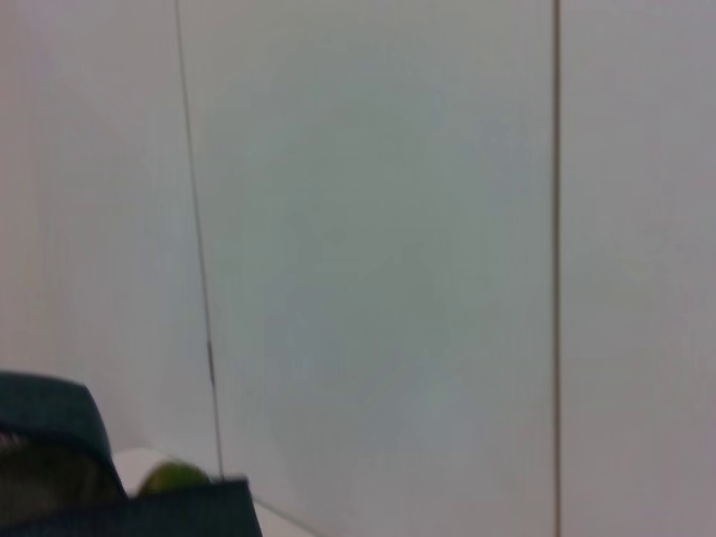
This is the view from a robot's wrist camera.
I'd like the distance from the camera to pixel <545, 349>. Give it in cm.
39.5 centimeters
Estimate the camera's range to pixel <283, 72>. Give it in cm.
49.9 centimeters
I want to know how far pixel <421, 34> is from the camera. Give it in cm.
41.0 centimeters
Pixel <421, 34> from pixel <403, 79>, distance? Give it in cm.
2.9 centimeters
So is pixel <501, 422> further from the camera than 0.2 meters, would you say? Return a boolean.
True
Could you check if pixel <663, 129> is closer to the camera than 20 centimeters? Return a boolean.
False
